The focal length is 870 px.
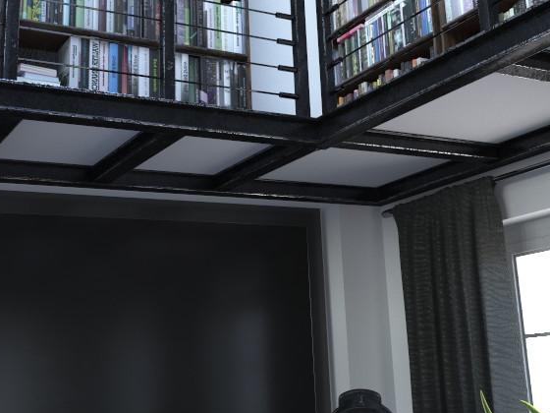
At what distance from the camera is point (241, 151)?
348 cm

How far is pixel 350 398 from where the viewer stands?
10.7 ft

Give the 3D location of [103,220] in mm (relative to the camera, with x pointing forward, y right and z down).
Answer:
(3786, -725, 56)

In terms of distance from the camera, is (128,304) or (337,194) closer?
(128,304)

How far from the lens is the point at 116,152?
3.37m

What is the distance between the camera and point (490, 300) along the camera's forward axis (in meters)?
3.48

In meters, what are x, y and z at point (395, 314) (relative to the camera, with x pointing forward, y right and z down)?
(4.23, 0.58, 0.52)

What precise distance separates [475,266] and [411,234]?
0.47m

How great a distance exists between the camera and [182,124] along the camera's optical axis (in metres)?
2.89

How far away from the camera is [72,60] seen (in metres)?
3.44

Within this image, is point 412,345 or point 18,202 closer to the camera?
point 18,202

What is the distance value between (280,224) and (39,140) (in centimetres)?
137

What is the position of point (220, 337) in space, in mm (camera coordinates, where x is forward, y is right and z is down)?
(3947, -237, 574)

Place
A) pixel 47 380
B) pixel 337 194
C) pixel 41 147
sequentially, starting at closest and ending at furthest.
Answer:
pixel 41 147
pixel 47 380
pixel 337 194

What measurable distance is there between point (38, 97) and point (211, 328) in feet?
5.23

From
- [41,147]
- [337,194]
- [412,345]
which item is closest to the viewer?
[41,147]

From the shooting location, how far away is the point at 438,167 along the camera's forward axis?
3.90m

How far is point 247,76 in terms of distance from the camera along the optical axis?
12.5ft

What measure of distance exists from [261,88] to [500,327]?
158 cm

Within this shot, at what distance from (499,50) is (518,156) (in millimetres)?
1189

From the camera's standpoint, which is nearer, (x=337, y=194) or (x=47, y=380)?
(x=47, y=380)

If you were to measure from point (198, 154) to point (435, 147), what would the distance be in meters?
0.94

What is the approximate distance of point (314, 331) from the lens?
4.18 metres
